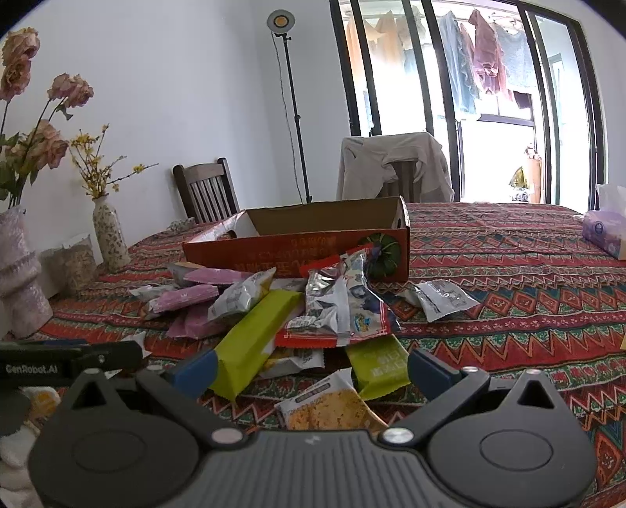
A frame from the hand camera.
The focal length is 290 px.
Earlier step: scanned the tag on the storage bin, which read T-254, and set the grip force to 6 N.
Query: Can you tell how far point (166, 336) is from the camera? No need to be exact.
Result: Roughly 313 millimeters
Query: The spot near (325, 403): more than 90 millimeters from the lens or not?
Result: Yes
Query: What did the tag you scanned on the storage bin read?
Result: T-254
Query: i need the depth for the open red cardboard box near (297, 250)
No need to be exact.
Result: Roughly 371 millimeters
Query: Does the camera see the green packet near (376, 367) from a shorter distance than the red-edged packet near (344, 305)?
Result: Yes
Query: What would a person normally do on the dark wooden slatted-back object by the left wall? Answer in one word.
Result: sit
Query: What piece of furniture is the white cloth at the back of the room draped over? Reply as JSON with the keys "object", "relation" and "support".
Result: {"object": "white cloth", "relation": "on", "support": "chair"}
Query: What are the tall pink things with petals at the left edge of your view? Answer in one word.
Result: flowers
